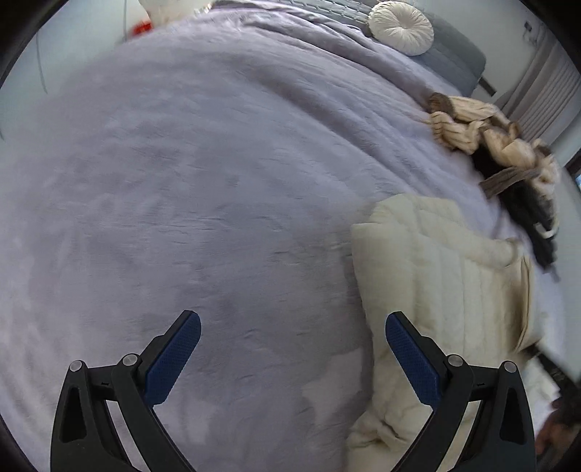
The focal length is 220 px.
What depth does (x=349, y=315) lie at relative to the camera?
157 millimetres

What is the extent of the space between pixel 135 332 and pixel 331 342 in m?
0.132

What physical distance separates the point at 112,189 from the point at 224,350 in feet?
0.541

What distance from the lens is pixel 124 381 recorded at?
1.86 inches

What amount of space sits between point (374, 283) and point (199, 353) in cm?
12.3

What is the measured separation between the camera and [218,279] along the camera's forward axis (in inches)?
5.58

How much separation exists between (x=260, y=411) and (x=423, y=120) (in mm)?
575

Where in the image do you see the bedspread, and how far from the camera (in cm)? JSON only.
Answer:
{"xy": [203, 203], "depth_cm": 16.3}

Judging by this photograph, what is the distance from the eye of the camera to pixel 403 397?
4.15 inches

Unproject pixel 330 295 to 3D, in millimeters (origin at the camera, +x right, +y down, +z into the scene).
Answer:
(27, 35, 160)

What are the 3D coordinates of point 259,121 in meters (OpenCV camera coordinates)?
(-0.039, -0.141, 0.224)

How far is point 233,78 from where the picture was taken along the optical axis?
26.2 cm

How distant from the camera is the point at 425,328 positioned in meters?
0.133

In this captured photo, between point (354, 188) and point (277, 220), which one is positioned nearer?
point (277, 220)

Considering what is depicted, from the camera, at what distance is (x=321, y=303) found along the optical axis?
0.155 meters

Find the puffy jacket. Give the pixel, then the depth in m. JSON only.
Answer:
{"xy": [446, 290], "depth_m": 0.154}

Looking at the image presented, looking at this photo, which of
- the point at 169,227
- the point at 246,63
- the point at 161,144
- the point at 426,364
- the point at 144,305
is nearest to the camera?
the point at 426,364

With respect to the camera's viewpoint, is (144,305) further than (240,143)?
No

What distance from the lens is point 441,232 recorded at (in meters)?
0.190
